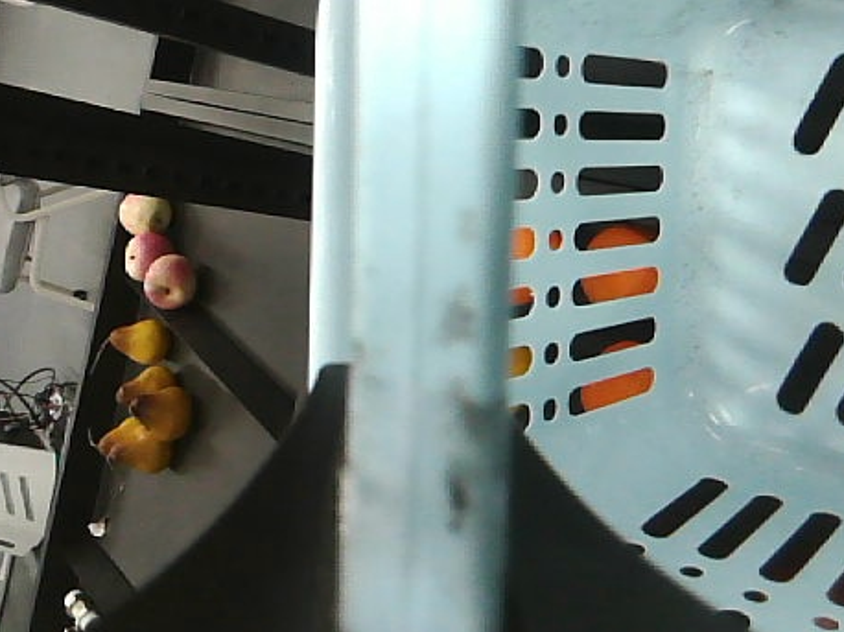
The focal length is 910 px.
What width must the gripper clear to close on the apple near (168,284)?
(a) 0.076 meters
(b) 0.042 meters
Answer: (a)
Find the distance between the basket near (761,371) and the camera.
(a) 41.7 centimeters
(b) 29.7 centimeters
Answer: (b)
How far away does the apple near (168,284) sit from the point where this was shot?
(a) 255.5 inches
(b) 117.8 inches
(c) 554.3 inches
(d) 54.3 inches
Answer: (d)
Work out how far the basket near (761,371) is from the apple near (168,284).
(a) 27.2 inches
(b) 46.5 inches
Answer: (b)
